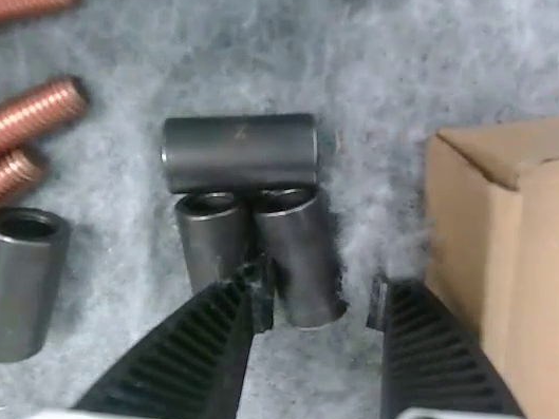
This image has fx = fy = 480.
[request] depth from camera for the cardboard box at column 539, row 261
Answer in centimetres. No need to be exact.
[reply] Approximately 14 centimetres.
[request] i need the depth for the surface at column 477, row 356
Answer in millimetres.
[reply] Approximately 92 millimetres.
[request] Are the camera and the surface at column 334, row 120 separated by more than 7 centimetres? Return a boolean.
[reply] True
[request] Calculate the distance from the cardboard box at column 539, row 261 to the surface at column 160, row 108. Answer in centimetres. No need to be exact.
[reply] Approximately 12 centimetres.
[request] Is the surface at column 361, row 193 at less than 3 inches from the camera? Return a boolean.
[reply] False
